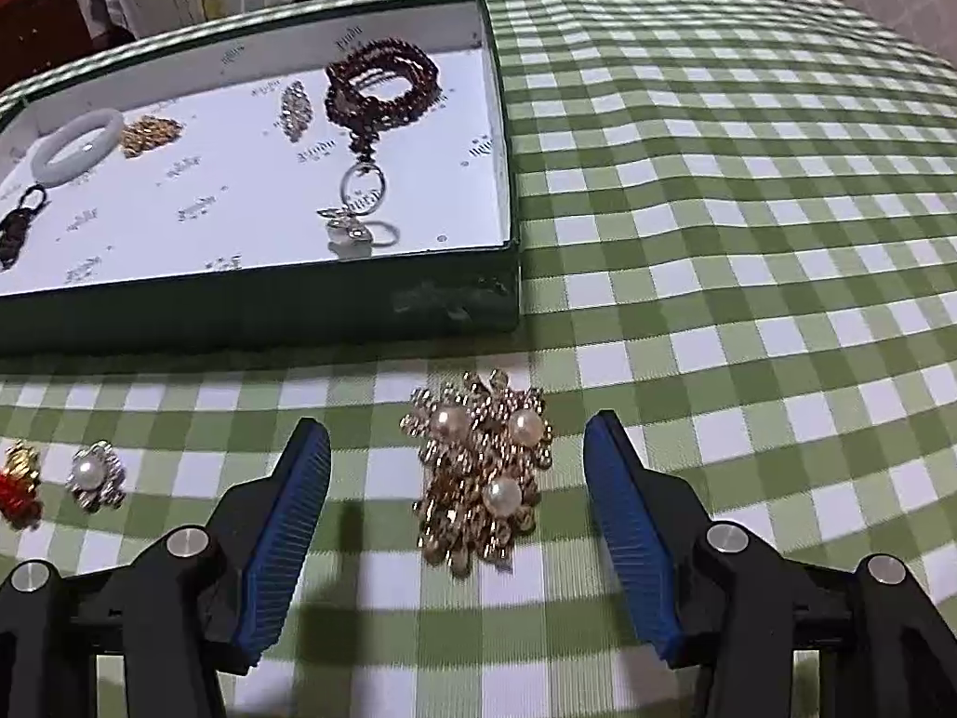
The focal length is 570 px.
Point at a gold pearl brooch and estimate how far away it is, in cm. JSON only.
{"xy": [488, 438], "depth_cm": 13.1}
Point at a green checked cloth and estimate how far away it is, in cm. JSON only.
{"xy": [840, 296], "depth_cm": 16.1}
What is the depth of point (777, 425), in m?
0.13
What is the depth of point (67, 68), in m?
0.48
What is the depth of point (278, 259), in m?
0.20
